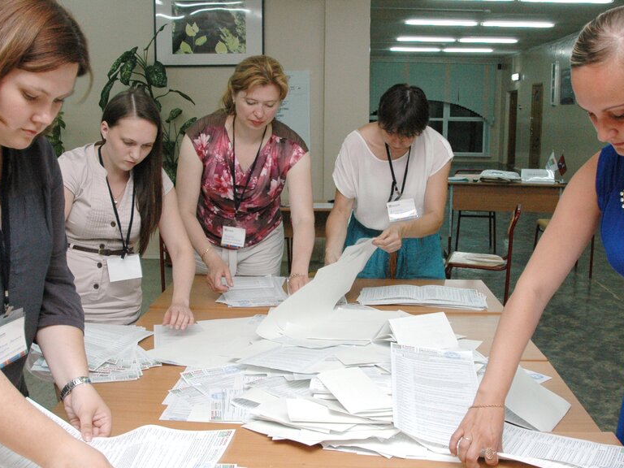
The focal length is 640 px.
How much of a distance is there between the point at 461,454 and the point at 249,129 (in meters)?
1.55

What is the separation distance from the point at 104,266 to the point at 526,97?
48.6 ft

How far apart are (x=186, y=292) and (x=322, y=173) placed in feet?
12.7

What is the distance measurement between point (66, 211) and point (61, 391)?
0.86m

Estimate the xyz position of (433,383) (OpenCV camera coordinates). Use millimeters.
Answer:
(265, 326, 1401)

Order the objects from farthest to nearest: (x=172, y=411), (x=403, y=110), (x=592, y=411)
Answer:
(x=592, y=411) > (x=403, y=110) > (x=172, y=411)

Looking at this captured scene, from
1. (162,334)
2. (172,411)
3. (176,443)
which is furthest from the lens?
(162,334)

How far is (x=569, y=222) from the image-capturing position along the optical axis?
1341 mm

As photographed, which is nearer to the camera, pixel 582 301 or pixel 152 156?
pixel 152 156

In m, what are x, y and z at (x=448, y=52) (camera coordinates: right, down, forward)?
(3.39, -4.53, 15.96)

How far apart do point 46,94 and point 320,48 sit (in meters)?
4.93

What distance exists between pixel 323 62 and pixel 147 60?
1579 mm

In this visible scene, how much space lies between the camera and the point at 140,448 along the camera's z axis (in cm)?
112

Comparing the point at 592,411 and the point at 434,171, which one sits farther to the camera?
the point at 592,411

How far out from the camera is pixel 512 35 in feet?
41.4

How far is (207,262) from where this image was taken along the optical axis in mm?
2288

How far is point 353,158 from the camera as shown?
2612mm

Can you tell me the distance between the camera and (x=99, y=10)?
569cm

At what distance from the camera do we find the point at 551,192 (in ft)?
18.7

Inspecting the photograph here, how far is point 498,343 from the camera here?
1.28 meters

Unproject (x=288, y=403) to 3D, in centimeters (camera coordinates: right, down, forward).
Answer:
(-5, 34, 129)

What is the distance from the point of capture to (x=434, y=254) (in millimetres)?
2644

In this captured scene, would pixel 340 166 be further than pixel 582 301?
No
